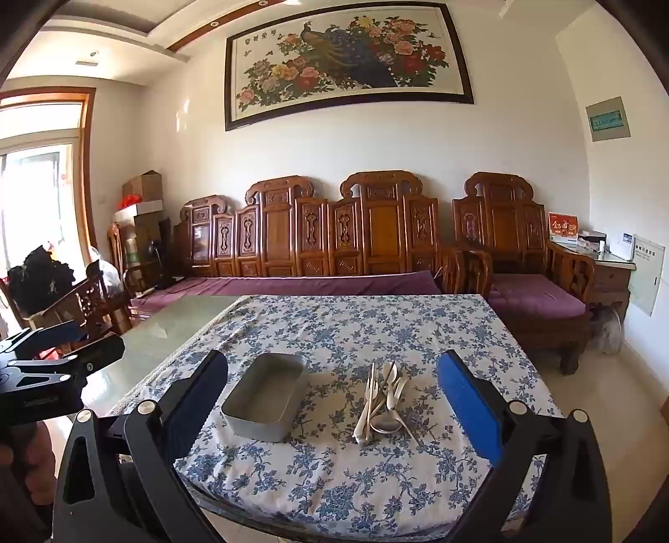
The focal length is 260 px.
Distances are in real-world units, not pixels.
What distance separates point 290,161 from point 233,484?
1773 mm

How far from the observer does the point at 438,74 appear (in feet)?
3.893

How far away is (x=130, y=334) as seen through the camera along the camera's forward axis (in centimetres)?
76.7

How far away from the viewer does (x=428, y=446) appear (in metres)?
0.341

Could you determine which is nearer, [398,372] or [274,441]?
[274,441]

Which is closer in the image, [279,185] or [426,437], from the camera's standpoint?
[426,437]

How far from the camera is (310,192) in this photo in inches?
64.28

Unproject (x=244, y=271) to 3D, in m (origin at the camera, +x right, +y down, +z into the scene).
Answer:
(-0.645, -0.075, 1.800)

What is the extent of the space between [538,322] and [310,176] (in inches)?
62.52

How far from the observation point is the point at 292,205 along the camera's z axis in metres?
1.666

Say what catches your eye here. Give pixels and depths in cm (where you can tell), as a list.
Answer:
- grey metal tray (266, 397): 49.2 cm
- blue-flowered tablecloth (356, 326): 76.1 cm
- glass-topped table (167, 330)

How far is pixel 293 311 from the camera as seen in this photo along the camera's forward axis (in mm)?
897

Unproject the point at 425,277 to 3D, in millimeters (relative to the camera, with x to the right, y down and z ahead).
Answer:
(526, -25, 1412)

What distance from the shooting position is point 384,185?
1.513 metres

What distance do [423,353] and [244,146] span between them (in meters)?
1.823

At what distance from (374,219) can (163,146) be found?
2.068 metres

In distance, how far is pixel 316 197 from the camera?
1.637 meters

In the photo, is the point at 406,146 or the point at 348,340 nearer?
the point at 348,340
